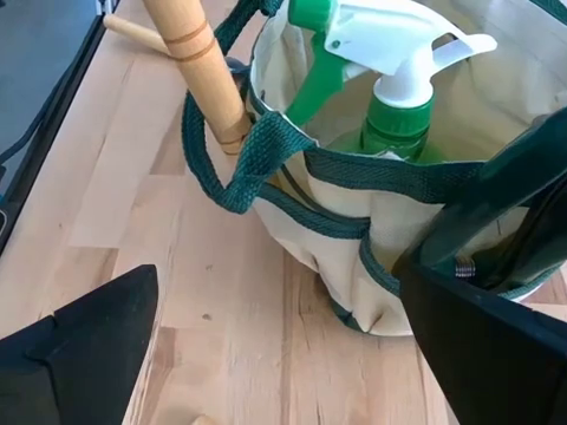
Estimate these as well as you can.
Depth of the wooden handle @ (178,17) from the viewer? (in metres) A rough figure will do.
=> 0.13 metres.
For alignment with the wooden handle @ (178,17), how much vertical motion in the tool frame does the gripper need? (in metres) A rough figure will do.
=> Up: 0.07 metres.
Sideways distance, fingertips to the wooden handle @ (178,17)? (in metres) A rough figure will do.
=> Left: 0.03 metres.
